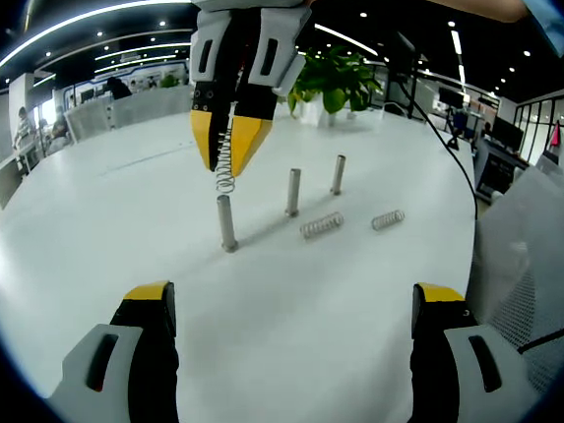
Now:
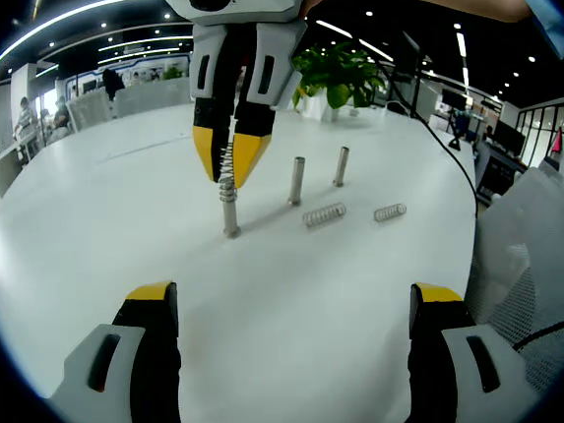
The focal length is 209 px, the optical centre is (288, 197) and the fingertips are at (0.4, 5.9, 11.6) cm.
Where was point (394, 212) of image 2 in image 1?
[392, 220]
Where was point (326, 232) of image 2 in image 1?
[324, 243]
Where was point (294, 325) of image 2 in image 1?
[293, 335]
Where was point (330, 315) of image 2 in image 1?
[328, 325]
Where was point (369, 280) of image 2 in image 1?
[367, 289]
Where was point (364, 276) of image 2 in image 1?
[362, 286]
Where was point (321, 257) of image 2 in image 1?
[318, 268]
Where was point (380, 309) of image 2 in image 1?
[378, 317]
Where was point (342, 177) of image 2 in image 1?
[339, 185]
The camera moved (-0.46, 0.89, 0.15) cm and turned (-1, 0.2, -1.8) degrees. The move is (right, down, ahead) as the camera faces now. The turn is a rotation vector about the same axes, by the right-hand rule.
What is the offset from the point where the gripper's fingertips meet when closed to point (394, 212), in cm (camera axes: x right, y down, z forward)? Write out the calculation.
Same point in image 1: (392, 220)
Lens distortion: small
With the camera's turn undone = (392, 220) rotated by (1, -0.2, 1.8) degrees = (390, 220)
Shift in y = 220 - 212 = 8 px, too small to triangulate
Depth ≈ 24.4 cm
Right of the camera ≈ 13.6 cm
Down from the camera ≈ 2.0 cm
From the fingertips = (right, down, depth) - fingertips = (13.6, 2.0, 24.4) - (0.4, 5.9, 11.6) = (13.2, -3.9, 12.8) cm
Between the fingers? no
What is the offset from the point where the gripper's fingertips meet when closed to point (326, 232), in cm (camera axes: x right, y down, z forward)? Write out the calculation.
Same point in image 1: (324, 243)
Lens distortion: small
With the camera's turn undone = (324, 243) rotated by (1, -0.2, 1.8) degrees = (322, 240)
Shift in y = 240 - 232 = 8 px, too small to triangulate
Depth ≈ 21.9 cm
Right of the camera = (x - centre x) · depth / focal length = (326 - 288) · 21.9 / 209 = 4.0 cm
Down from the camera = (y - centre y) · depth / focal length = (232 - 197) · 21.9 / 209 = 3.7 cm
From the fingertips = (right, down, depth) - fingertips = (4.0, 3.7, 21.9) - (0.4, 5.9, 11.6) = (3.6, -2.2, 10.3) cm
Between the fingers? no
